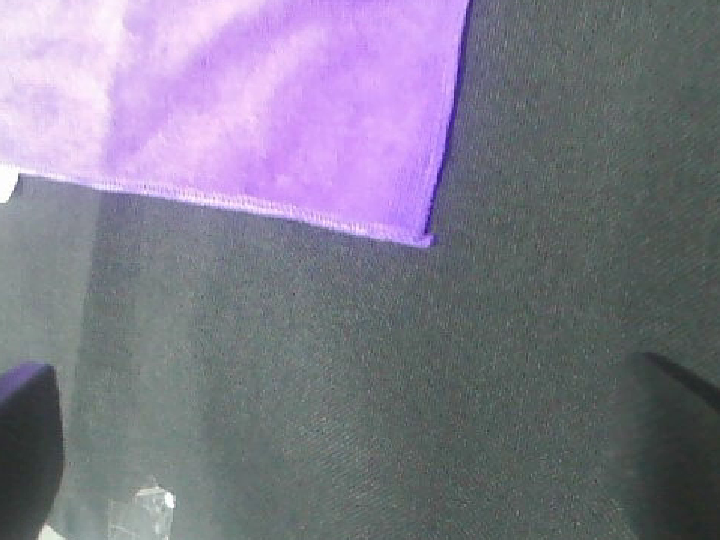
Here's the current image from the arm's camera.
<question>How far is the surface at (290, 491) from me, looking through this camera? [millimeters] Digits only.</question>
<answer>321</answer>
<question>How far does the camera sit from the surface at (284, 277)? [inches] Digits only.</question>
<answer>12.4</answer>
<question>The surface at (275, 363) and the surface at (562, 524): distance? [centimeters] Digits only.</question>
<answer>12.6</answer>
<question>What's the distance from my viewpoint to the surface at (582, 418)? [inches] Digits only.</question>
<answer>10.3</answer>
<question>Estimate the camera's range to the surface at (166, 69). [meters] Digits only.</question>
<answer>0.336</answer>
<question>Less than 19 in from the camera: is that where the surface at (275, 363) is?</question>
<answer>Yes</answer>
